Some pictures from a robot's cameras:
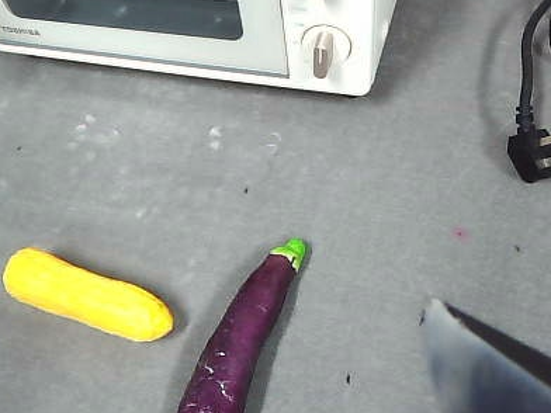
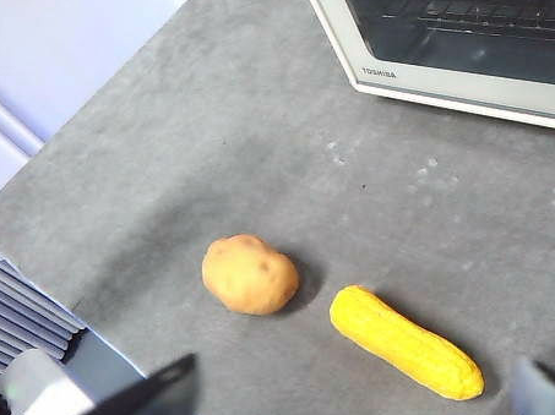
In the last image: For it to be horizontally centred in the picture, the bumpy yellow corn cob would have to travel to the left.
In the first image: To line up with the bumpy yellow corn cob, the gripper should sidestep left.
